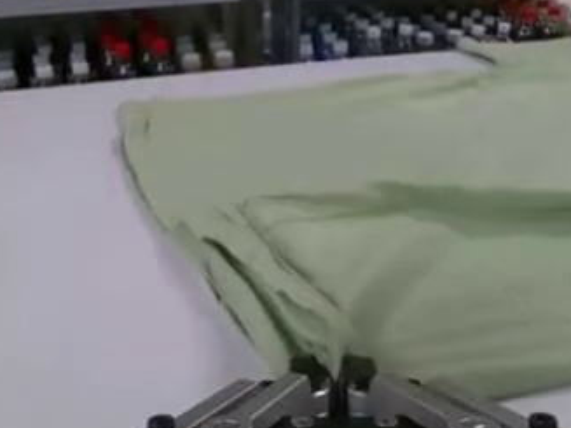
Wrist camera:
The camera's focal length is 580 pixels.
### Estimate how far point column 102, row 30 lies from point column 306, row 172 in the physical scene.
40.7 inches

### Which is at less depth: point column 123, row 386 or point column 102, row 30?
point column 123, row 386

### distance from camera to point column 236, row 352?
9.7 inches

### What's farther from the viewpoint: point column 521, row 130 or point column 107, row 6?
point column 107, row 6

